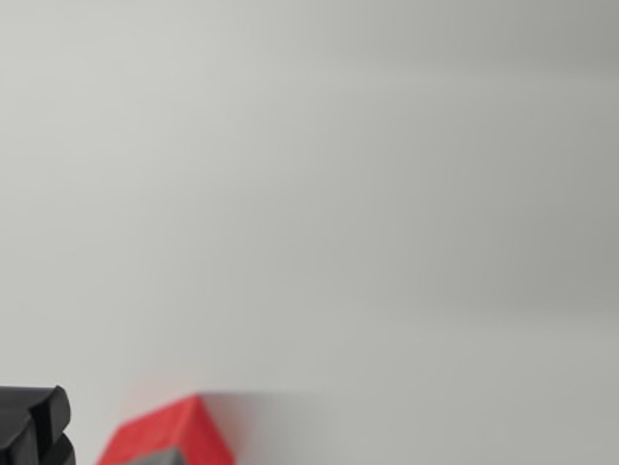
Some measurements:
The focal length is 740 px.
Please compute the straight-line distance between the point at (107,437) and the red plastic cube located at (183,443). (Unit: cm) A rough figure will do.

8

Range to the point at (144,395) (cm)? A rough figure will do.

45

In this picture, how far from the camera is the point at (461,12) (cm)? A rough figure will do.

38

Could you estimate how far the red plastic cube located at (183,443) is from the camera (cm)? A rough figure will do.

41

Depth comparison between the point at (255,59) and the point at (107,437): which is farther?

point at (107,437)

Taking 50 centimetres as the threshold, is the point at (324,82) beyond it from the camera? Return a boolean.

false

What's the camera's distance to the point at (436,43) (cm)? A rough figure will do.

38

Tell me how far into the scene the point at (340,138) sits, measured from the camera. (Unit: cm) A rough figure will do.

40

